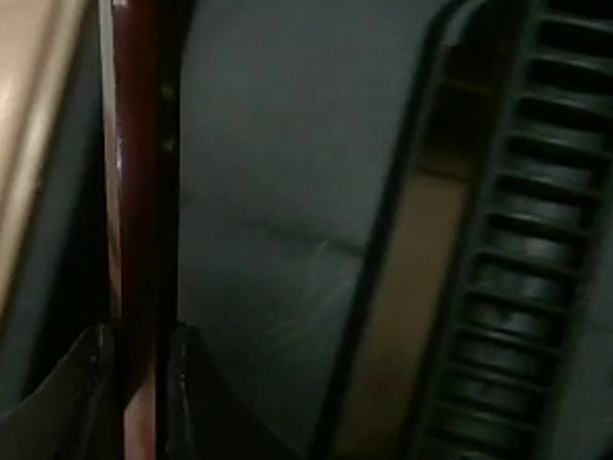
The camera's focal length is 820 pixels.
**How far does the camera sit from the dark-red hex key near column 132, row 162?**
It's roughly 11.2 cm from the lens.

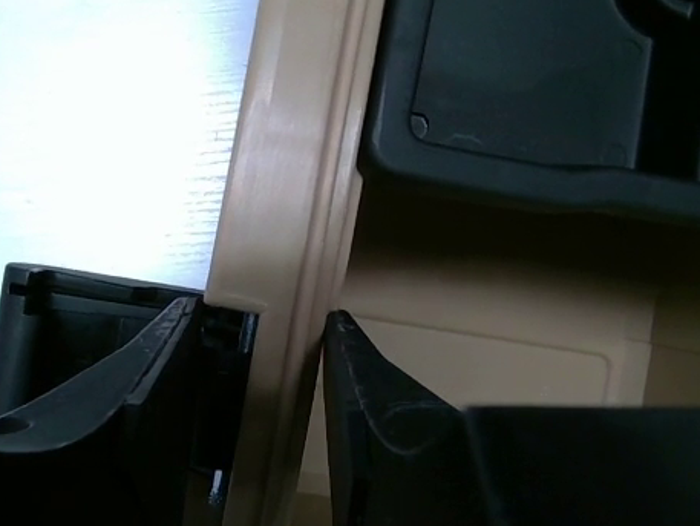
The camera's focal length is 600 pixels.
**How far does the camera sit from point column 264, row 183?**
It's roughly 12.8 cm from the lens.

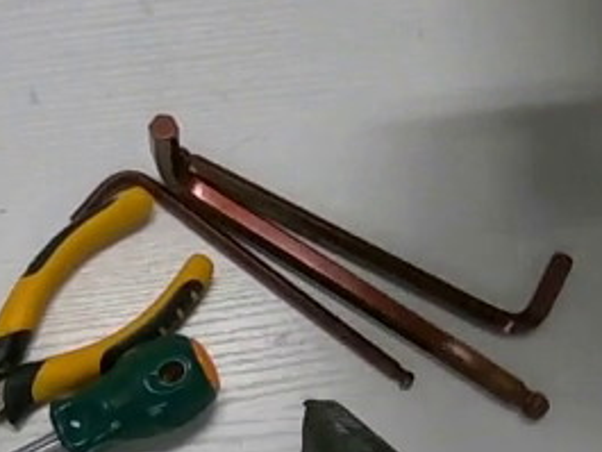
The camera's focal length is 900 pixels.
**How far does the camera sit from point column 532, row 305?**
It's roughly 35.7 cm from the lens.

